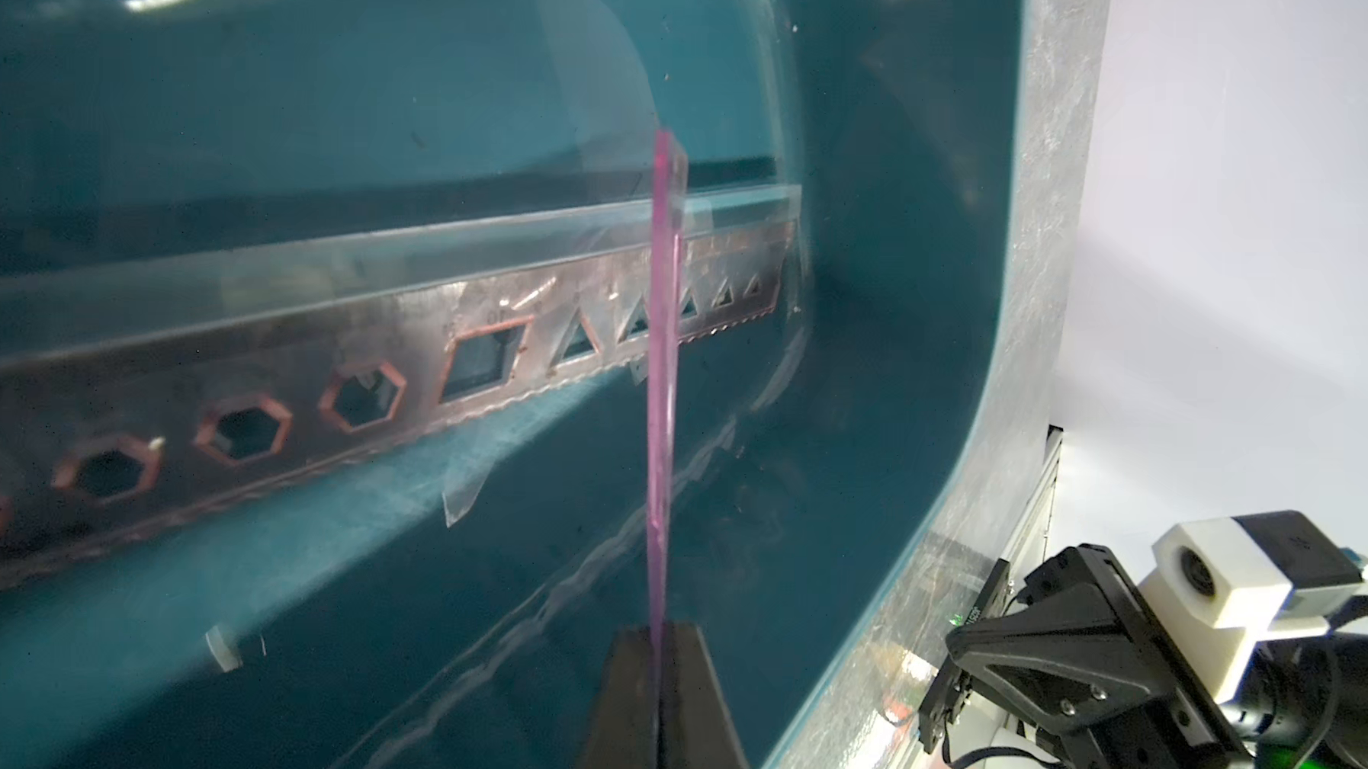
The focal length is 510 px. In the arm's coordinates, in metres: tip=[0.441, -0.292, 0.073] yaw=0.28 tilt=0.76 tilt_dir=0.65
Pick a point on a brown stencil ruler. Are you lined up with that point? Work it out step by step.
Brown stencil ruler: at (348, 400)
Going straight down, the gripper lands at: (518, 545)
Gap right in the image: about -0.034 m
Gap up in the image: about 0.043 m
Image right, in the arm's axes = (cos(yaw), sin(yaw)) = (cos(0.28), sin(0.28)) = (0.961, 0.276)
Image up, in the arm's axes = (-sin(yaw), cos(yaw)) = (-0.276, 0.961)
Move = gap right * image right + gap up * image up = -0.034 * (0.961, 0.276) + 0.043 * (-0.276, 0.961) = (-0.045, 0.032) m
Target = tip + move = (0.441, -0.292) + (-0.045, 0.032) = (0.396, -0.260) m
Distance to move = sqrt((-0.045)^2 + 0.032^2) = 0.055 m
Lined up (within 0.02 m)? 0.055 >= 0.02, so no
